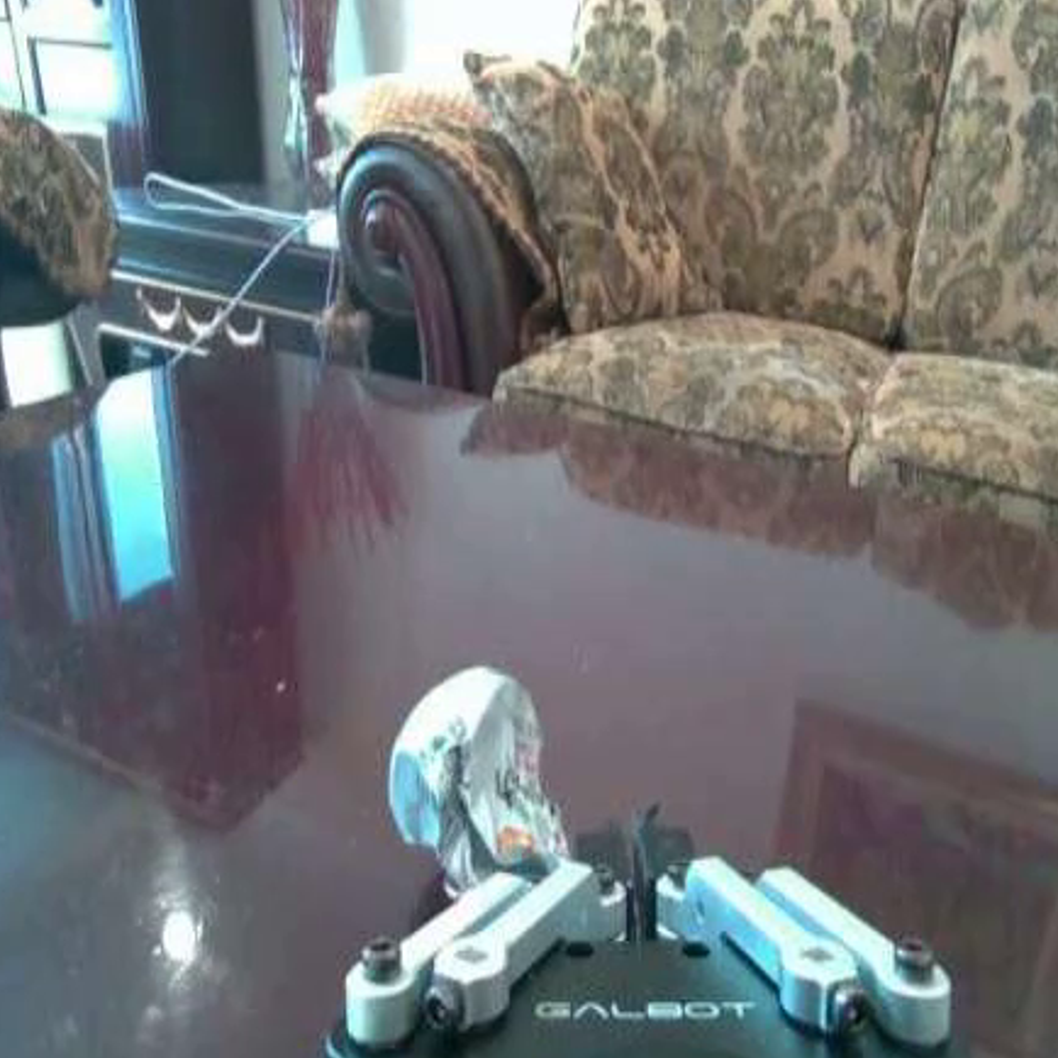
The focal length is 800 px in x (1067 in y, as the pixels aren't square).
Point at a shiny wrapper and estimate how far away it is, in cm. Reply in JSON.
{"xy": [464, 786], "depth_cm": 24.3}
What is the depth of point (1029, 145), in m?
1.427
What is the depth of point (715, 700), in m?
0.421
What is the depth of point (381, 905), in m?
0.296
